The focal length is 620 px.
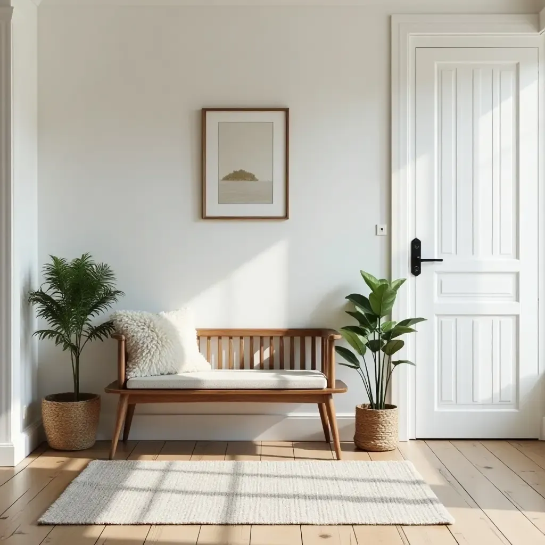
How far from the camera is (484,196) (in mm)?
3809

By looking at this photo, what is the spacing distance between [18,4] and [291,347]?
246 centimetres

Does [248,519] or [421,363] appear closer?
[248,519]

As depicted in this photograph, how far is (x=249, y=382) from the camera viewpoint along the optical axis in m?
3.31

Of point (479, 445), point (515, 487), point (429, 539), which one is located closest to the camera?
point (429, 539)

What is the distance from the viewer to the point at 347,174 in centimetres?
380

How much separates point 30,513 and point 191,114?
7.72 ft

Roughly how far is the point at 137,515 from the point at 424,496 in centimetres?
124

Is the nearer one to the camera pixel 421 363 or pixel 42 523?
pixel 42 523

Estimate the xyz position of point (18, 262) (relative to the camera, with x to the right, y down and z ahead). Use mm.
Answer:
(-1402, -54, 3441)

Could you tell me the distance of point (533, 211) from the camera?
3.81 m

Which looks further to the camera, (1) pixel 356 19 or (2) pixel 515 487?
(1) pixel 356 19

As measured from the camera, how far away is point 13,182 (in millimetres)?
3354

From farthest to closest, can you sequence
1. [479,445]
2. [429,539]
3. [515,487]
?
[479,445] > [515,487] > [429,539]

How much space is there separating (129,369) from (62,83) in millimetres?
1775

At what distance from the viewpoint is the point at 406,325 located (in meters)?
3.52

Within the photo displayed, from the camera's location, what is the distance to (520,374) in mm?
3809

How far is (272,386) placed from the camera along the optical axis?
3309 millimetres

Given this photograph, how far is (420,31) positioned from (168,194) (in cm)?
180

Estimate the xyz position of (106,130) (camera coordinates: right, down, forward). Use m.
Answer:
(-1.01, -0.86, 3.79)

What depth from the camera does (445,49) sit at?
12.5 ft

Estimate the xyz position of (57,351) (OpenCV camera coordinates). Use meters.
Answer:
(-1.31, 0.48, 3.79)

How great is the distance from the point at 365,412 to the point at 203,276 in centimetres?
125
